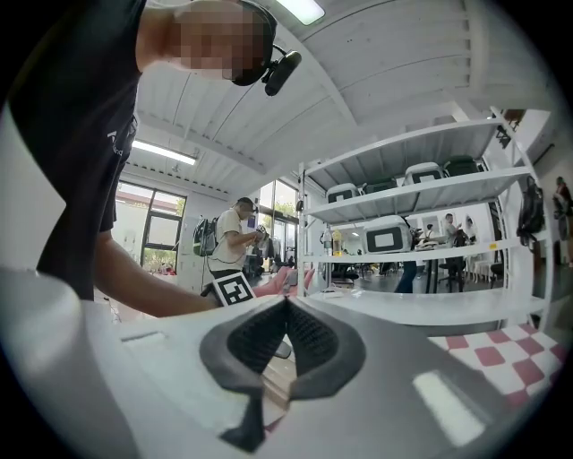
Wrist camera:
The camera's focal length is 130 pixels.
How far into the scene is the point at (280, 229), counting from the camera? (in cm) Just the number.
680.8
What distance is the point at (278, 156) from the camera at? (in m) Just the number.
2.723
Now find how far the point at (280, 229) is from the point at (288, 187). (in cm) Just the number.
243.1
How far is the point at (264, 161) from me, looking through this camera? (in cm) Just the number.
289.1
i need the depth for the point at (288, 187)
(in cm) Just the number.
734.9
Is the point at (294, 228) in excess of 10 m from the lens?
No.
